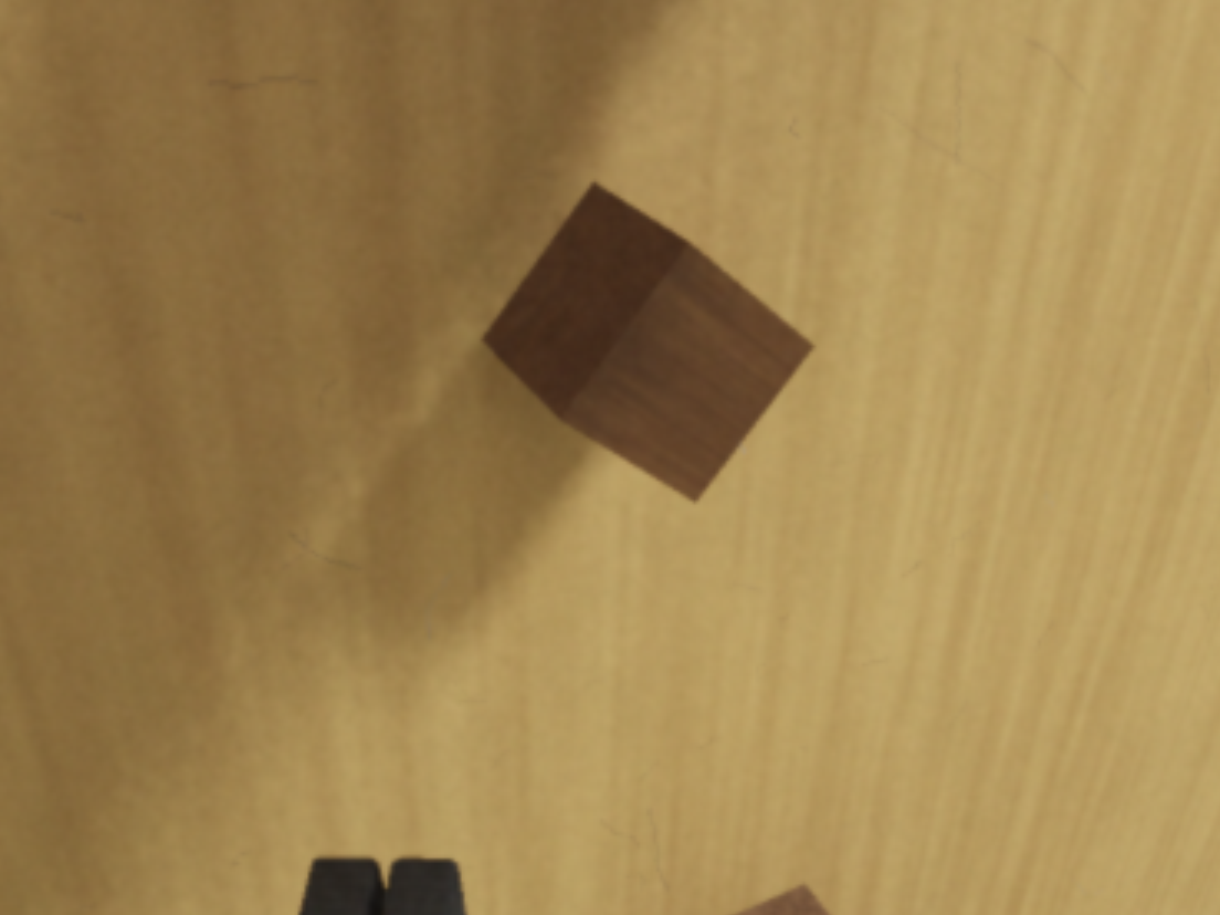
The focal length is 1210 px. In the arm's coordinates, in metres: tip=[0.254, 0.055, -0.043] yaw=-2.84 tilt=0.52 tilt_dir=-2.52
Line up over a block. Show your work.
Block: pixel (644, 343)
Going straight down, the gripper lands at: (274, 621)
Gap right in the image ≈ 0.038 m
Gap up in the image ≈ 0.037 m
Image right, in the arm's axes = (cos(yaw), sin(yaw)) = (cos(-2.84), sin(-2.84)) = (-0.955, -0.297)
Image up, in the arm's axes = (-sin(yaw), cos(yaw)) = (0.297, -0.955)
Move = gap right · image right + gap up · image up = 0.038 · (-0.955, -0.297) + 0.037 · (0.297, -0.955) = (-0.025, -0.047) m
New position = tip + move = (0.254, 0.055) + (-0.025, -0.047) = (0.229, 0.008) m
Length of the move = √((-0.025)² + (-0.047)²) = 0.053 m
Lined up before the move (within 0.02 m)? 0.053 ≥ 0.02, so no
